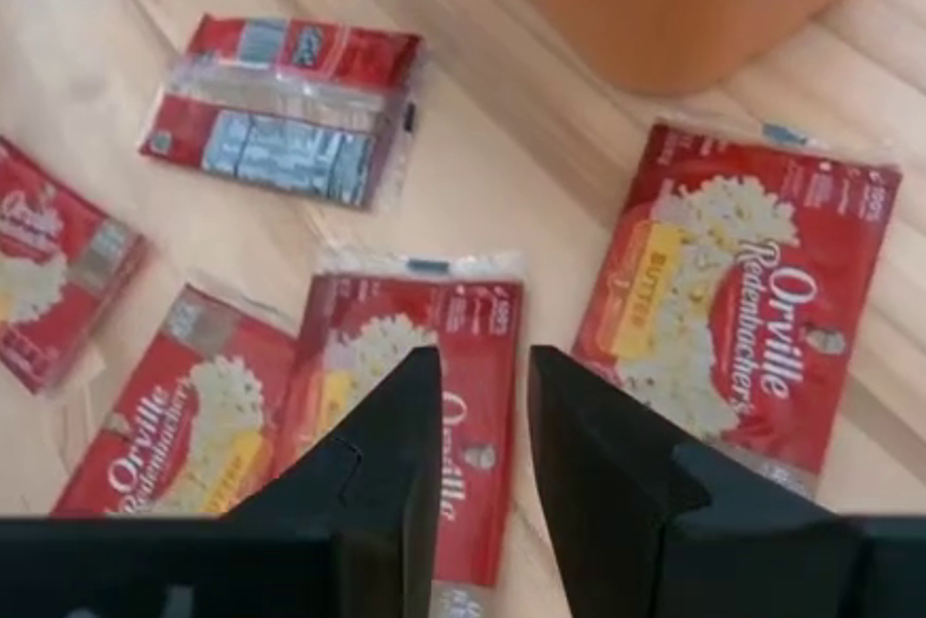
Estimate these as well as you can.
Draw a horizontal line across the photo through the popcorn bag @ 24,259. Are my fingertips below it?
Yes.
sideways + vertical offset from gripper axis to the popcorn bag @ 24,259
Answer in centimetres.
It's 25.5cm left and 9.1cm down in the gripper's frame.
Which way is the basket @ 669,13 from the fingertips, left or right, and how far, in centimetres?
Best guess: 8.3cm right.
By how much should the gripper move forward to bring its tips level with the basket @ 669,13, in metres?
About 0.185m.
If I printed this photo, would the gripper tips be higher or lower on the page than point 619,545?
In the photo, the gripper tips appear higher than point 619,545.
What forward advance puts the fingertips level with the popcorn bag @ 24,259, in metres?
Close to 0.287m.
